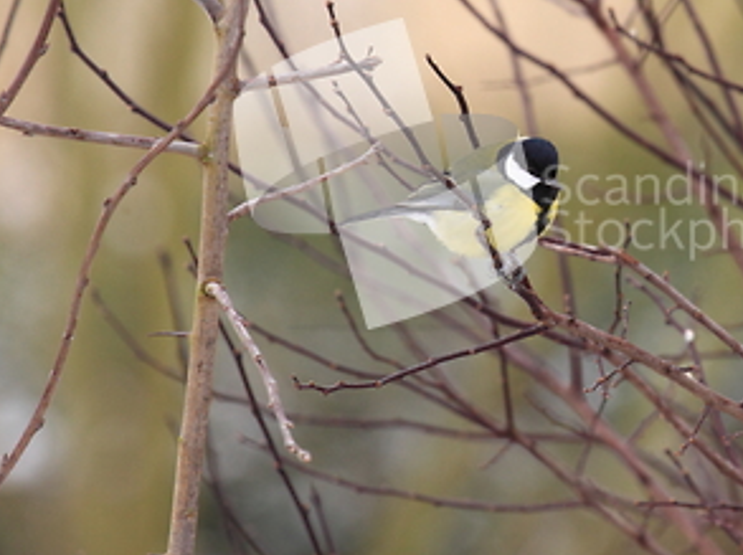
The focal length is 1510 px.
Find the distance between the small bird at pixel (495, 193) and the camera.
Somewhere near 96.2 cm.
